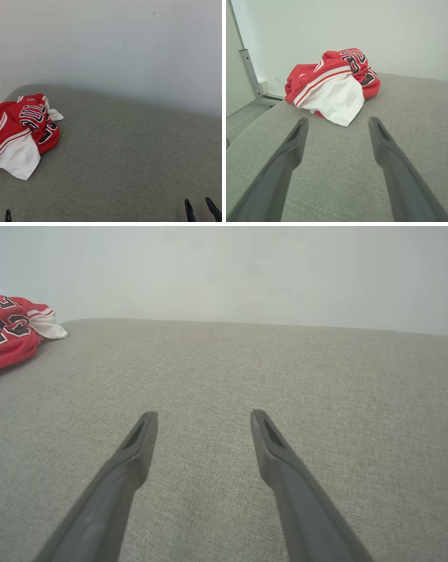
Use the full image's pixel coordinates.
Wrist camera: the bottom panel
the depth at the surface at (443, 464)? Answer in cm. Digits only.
15.9
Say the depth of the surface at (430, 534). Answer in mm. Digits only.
128
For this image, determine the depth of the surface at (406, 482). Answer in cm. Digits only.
15.2
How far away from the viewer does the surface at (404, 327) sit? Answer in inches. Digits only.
19.0
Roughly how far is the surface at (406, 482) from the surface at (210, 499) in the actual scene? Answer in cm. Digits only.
13.2
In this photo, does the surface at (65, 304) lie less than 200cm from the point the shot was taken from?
yes
